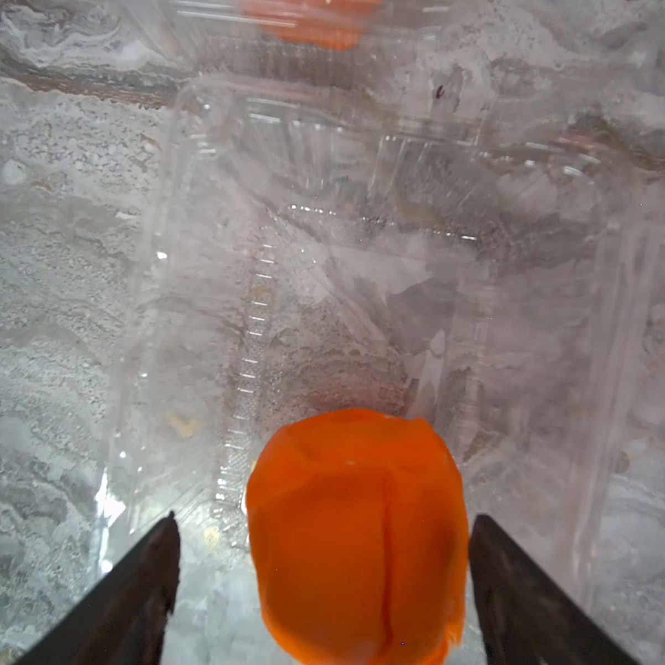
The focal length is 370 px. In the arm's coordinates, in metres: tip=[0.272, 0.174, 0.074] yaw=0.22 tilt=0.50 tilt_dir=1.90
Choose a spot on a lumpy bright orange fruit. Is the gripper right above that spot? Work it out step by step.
Lumpy bright orange fruit: pixel (353, 500)
Going straight down, the gripper lands at: (320, 536)
Offset right in the picture ≈ 0.008 m
Offset up in the picture ≈ 0.007 m
Picture right, in the arm's axes = (cos(yaw), sin(yaw)) = (cos(0.22), sin(0.22)) = (0.976, 0.218)
Picture up, in the arm's axes = (-sin(yaw), cos(yaw)) = (-0.218, 0.976)
Move = offset right × picture right + offset up × picture up = 0.008 × (0.976, 0.218) + 0.007 × (-0.218, 0.976) = (0.006, 0.009) m
Target = tip + move = (0.272, 0.174) + (0.006, 0.009) = (0.278, 0.183) m
Distance to move = √(0.006² + 0.009²) = 0.011 m
Lined up (within 0.02 m)? 0.011 < 0.02, so yes
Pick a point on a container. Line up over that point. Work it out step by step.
Container: pixel (383, 261)
Going straight down, the gripper lands at: (320, 536)
Offset right in the picture ≈ 0.021 m
Offset up in the picture ≈ 0.077 m
Picture right, in the arm's axes = (cos(yaw), sin(yaw)) = (cos(0.22), sin(0.22)) = (0.976, 0.218)
Picture up, in the arm's axes = (-sin(yaw), cos(yaw)) = (-0.218, 0.976)
Move = offset right × picture right + offset up × picture up = 0.021 × (0.976, 0.218) + 0.077 × (-0.218, 0.976) = (0.004, 0.080) m
Target = tip + move = (0.272, 0.174) + (0.004, 0.080) = (0.276, 0.254) m
Distance to move = √(0.004² + 0.080²) = 0.080 m
Lined up before the move (within 0.02 m)? 0.080 ≥ 0.02, so no
